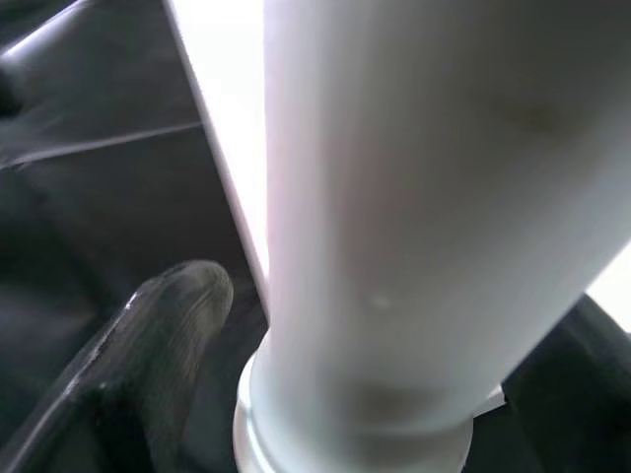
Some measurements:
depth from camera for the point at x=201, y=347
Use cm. Around 7.6 cm
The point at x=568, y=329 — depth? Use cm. Around 6.2 cm
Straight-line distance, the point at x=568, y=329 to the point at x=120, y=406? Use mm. Around 70 mm
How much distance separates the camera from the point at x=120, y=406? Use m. Around 0.060 m
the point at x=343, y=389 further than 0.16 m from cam Nope
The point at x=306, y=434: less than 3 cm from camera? Nope
